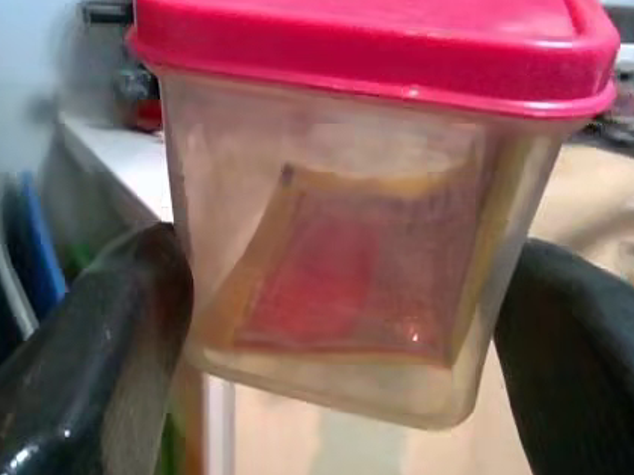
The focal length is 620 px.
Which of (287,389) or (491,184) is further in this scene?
(287,389)

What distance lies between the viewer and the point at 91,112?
90.2 cm

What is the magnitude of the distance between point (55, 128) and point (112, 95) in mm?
98

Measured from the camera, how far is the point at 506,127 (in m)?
0.07

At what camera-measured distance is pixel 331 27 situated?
0.224 ft

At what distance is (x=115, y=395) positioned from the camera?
6.3cm

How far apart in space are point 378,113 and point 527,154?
0.060 ft

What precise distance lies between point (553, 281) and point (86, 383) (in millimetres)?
61

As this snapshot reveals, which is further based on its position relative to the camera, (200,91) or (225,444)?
(225,444)

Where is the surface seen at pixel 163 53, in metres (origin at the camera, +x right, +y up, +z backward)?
(-0.019, 0.023, -0.074)

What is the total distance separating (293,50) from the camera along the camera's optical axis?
0.231 ft

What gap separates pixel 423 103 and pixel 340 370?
0.188ft

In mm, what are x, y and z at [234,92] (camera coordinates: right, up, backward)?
(-10, 18, -77)

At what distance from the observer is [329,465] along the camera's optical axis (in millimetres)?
591

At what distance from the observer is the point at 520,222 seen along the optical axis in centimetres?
8.0

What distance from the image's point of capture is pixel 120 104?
2.775 ft
